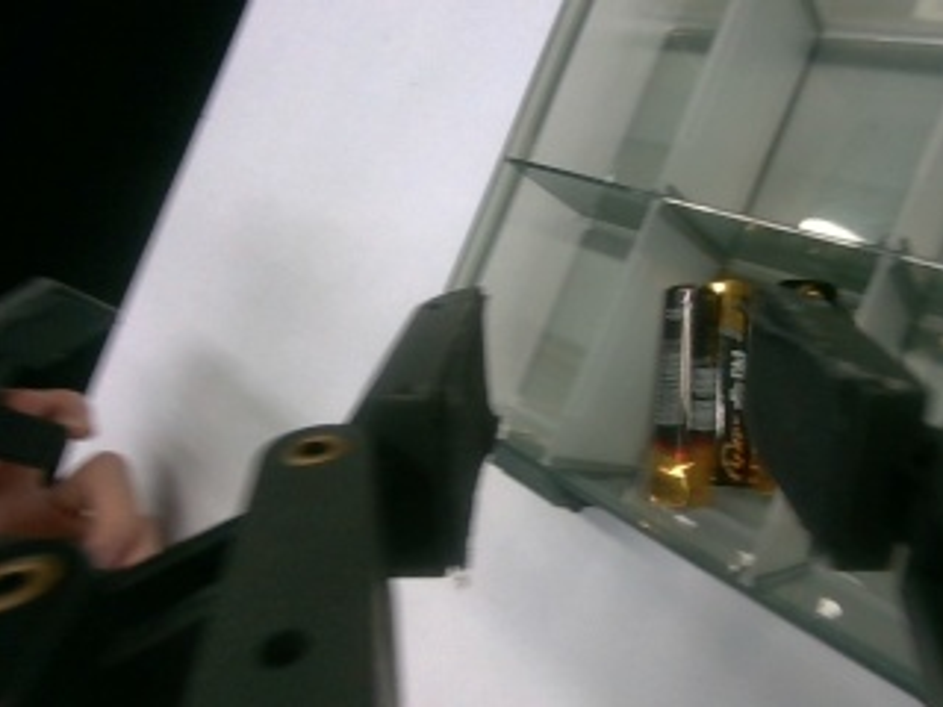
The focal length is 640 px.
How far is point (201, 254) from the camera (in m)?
0.33
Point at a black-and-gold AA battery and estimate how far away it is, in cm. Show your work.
Pixel: (682, 446)
Edges: (681, 505), (687, 287)
Apparent size = sqrt((687 - 681)**2 + (505 - 287)**2) = 218 px
True size ~ 5.0 cm
Depth = focal length * true size / apparent size = 640 * 5.0 / 218 = 14.7 cm
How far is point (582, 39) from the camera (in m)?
0.16
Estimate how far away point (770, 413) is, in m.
0.10
